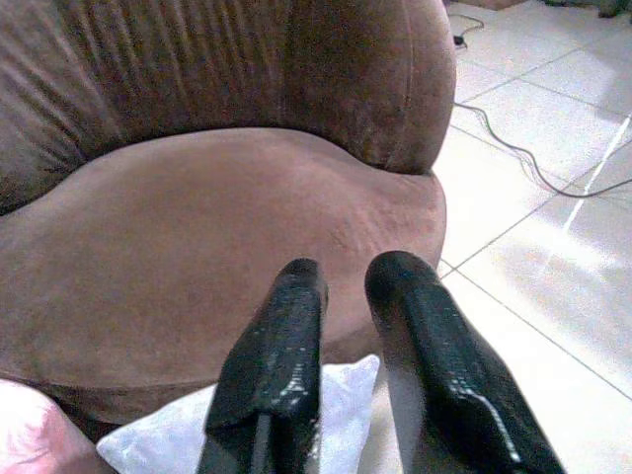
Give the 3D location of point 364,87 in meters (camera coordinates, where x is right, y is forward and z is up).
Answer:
(0.075, 0.630, 0.236)

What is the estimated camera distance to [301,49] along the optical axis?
0.695 metres

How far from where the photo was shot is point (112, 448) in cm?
37.0

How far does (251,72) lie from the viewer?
738 millimetres

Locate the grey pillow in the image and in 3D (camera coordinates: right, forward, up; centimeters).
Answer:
[337, 399], at (2.1, 41.6, -16.7)

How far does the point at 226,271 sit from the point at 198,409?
0.162 metres

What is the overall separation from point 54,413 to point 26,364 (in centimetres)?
6.8

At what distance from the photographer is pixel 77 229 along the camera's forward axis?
1.807 ft

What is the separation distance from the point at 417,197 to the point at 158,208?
391mm

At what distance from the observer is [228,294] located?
18.99 inches

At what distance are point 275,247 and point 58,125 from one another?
1.483 feet

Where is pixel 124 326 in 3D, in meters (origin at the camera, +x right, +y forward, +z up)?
(-0.220, 0.461, -0.102)

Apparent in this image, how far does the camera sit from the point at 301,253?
1.708 ft

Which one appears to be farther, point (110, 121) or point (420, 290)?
point (110, 121)

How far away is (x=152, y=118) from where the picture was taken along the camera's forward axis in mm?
756

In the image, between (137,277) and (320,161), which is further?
(320,161)

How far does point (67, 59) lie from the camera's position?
661 millimetres

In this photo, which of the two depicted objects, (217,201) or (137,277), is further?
(217,201)
